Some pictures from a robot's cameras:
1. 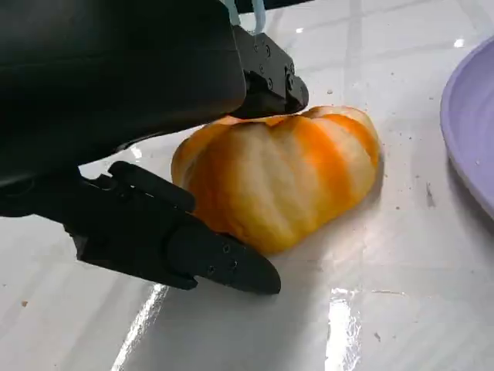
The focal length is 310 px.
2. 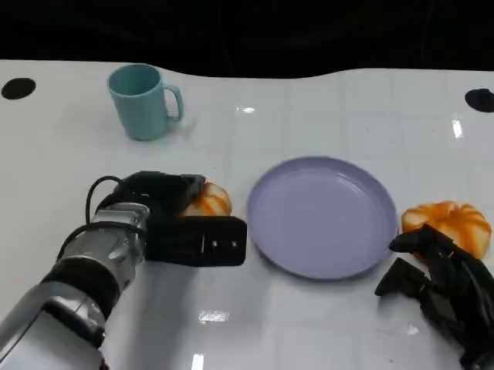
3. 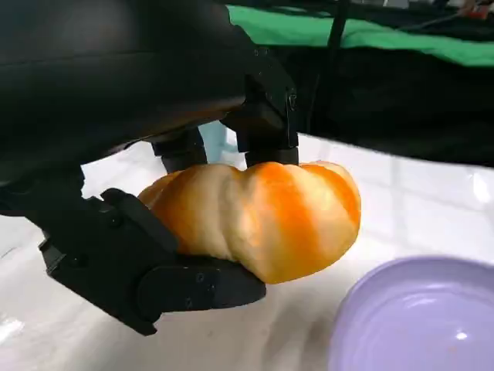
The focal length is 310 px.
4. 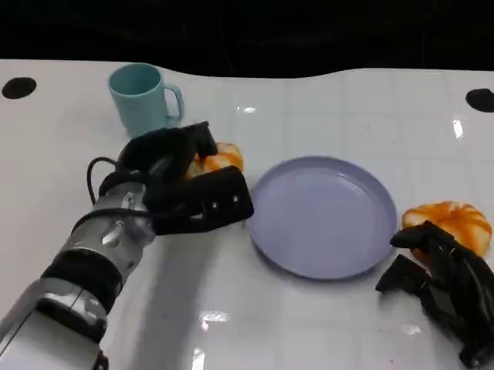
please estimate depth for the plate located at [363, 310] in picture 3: 7.0 inches.
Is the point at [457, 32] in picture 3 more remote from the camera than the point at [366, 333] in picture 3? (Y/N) Y.
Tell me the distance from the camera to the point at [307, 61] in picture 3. 24.6 inches.
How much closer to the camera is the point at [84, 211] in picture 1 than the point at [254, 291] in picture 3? 1.2 inches.
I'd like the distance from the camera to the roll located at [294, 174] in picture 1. 5.1 inches.
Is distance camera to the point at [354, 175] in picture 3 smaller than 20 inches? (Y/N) Y.
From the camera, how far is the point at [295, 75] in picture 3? 25.3 inches.
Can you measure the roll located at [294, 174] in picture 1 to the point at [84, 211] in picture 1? 3.2 inches.
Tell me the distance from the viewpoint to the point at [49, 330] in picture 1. 6.1 inches.
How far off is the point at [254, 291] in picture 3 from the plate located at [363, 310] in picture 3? 4.1 inches.
